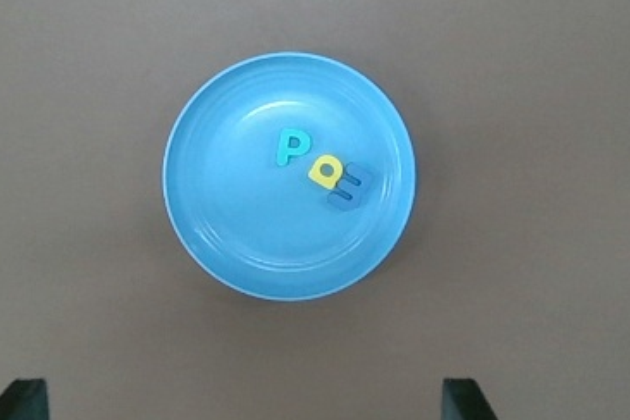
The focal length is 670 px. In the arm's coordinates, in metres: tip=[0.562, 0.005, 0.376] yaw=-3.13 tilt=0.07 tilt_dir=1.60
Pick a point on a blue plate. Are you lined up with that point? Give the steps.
Blue plate: at (290, 155)
Spot straight below the gripper: (276, 145)
Offset right in the picture ≈ 0.011 m
Offset up in the picture ≈ -0.008 m
Picture right, in the arm's axes = (cos(yaw), sin(yaw)) = (cos(-3.13), sin(-3.13)) = (-1.000, -0.012)
Picture up, in the arm's axes = (-sin(yaw), cos(yaw)) = (0.012, -1.000)
Move = offset right · picture right + offset up · picture up = 0.011 · (-1.000, -0.012) + (-0.008) · (0.012, -1.000) = (-0.011, 0.008) m
New position = tip + move = (0.562, 0.005) + (-0.011, 0.008) = (0.551, 0.013) m
Length of the move = √((-0.011)² + 0.008²) = 0.014 m
Lined up (within 0.02 m)? 0.014 < 0.02, so yes
